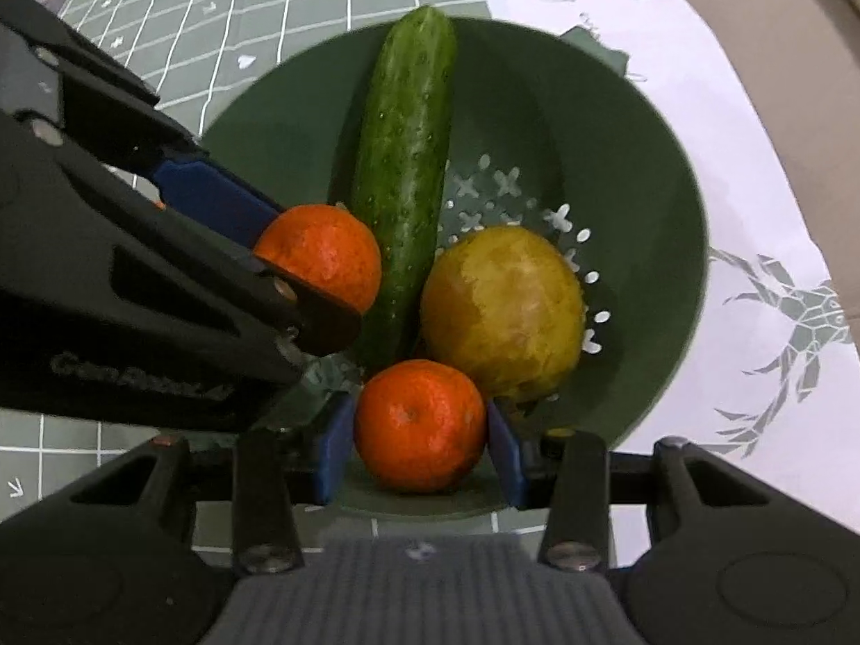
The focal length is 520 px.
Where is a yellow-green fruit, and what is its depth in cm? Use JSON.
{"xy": [501, 297], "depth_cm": 17.0}
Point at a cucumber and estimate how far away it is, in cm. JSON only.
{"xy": [408, 110], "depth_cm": 19.1}
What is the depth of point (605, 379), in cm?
17.8
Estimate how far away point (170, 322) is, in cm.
6.4
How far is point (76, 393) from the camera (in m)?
0.056
